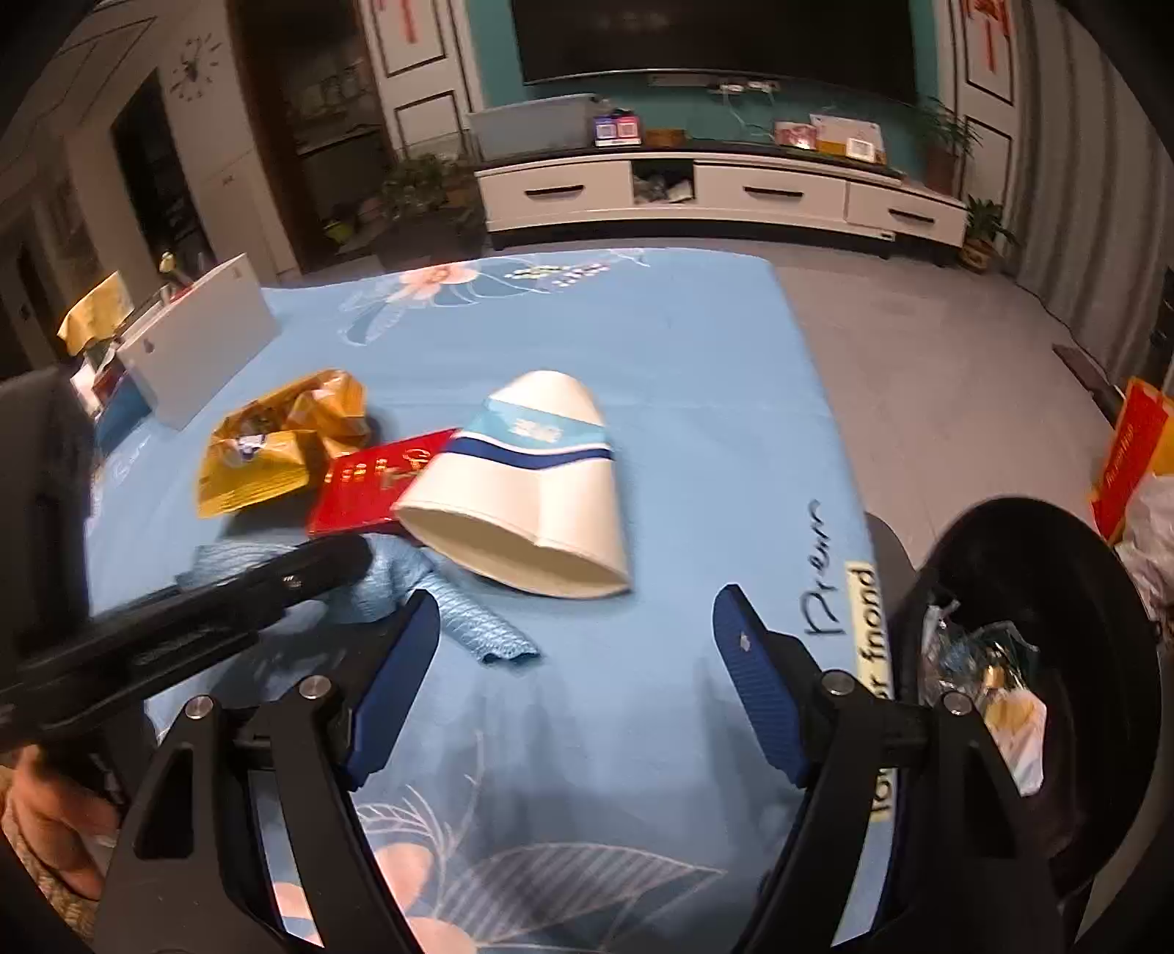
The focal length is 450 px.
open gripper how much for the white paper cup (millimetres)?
Best guess: 91 mm.
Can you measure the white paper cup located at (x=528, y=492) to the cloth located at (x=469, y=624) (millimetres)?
Straight line: 56 mm.
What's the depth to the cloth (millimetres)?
Depth: 164 mm.
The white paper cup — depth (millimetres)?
Looks like 164 mm.
